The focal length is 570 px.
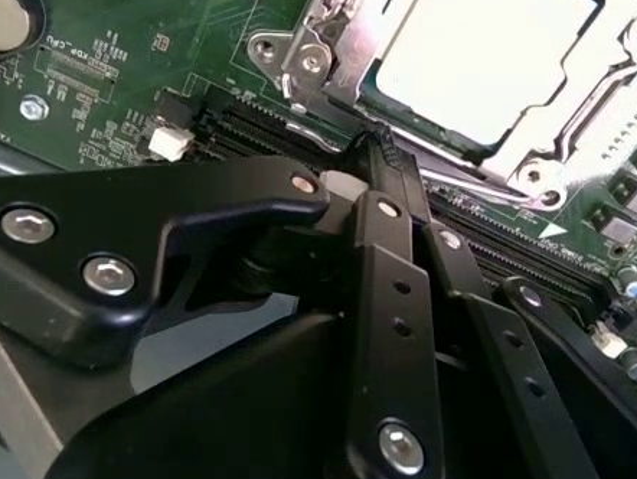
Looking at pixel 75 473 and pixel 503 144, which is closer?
pixel 75 473

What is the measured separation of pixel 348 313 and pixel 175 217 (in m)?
0.03

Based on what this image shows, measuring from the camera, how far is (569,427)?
0.264 feet

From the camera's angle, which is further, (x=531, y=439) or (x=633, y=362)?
(x=633, y=362)

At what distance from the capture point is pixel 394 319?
86 mm

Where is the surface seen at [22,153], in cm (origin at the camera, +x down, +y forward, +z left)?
(-2.6, 17.4, 9.0)

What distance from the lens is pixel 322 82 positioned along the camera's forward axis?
0.493 ft

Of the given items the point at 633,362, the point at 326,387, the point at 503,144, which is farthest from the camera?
the point at 633,362

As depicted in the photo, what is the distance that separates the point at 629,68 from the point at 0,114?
0.575ft

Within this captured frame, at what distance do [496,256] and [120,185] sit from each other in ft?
0.42

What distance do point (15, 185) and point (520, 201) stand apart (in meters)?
0.14

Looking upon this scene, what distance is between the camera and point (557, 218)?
0.572 ft

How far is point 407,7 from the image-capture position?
0.14 metres

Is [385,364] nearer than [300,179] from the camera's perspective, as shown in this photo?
Yes

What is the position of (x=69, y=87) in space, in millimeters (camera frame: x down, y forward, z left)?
(-43, 161, 70)

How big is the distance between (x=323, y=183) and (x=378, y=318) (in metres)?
0.05

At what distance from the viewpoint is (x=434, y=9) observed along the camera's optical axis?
0.13 metres

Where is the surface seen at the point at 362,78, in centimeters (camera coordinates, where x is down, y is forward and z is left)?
(-4.2, 14.6, -1.1)

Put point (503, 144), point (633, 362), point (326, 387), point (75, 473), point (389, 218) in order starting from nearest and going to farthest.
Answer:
point (75, 473), point (326, 387), point (389, 218), point (503, 144), point (633, 362)

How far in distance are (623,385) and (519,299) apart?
0.02 meters

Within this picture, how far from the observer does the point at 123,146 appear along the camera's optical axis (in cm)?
17.0

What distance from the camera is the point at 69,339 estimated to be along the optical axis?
0.232 feet

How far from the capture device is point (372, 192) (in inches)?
4.83
